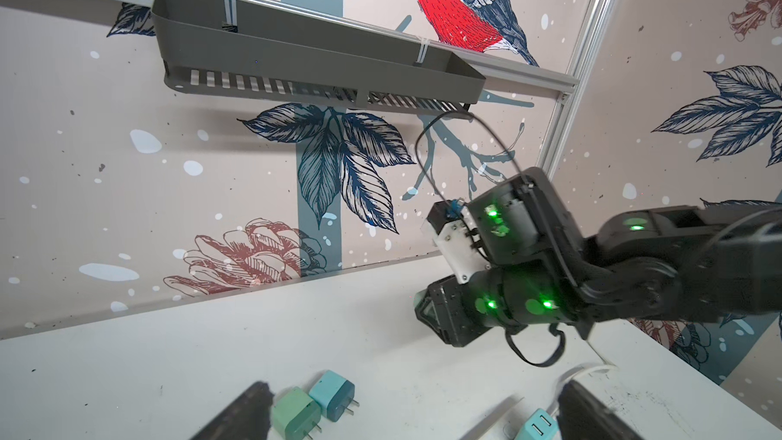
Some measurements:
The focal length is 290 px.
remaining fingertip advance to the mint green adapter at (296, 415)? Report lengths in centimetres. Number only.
15.2
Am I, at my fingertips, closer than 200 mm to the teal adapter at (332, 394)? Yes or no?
No
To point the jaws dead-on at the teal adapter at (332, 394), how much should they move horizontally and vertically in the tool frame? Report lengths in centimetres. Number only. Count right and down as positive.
(-9.9, 25.2)
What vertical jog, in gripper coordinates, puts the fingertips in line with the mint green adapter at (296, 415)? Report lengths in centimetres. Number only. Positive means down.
24.7
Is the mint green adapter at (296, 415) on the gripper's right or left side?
left
